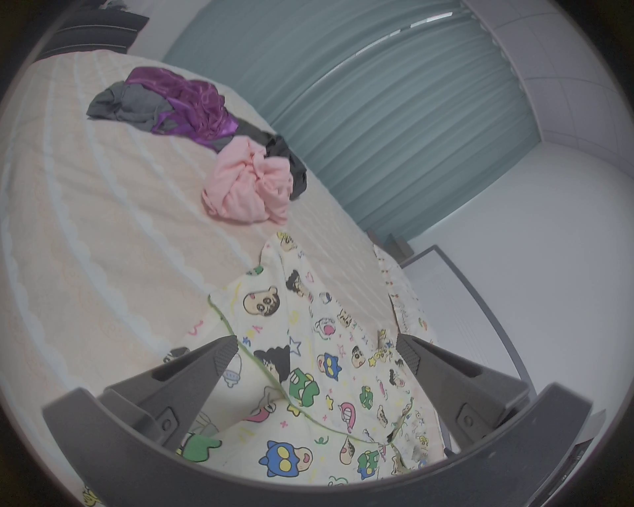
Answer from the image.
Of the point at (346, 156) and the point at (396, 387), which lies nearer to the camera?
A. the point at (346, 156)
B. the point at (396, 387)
B
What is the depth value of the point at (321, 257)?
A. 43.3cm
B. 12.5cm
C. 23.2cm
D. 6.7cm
A
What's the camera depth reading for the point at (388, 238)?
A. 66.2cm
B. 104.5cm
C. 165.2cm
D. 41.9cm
C
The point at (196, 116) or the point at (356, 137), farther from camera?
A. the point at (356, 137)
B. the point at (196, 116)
A
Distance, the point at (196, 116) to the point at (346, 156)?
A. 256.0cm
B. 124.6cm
B
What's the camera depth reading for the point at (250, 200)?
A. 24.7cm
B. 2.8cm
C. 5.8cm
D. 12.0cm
A
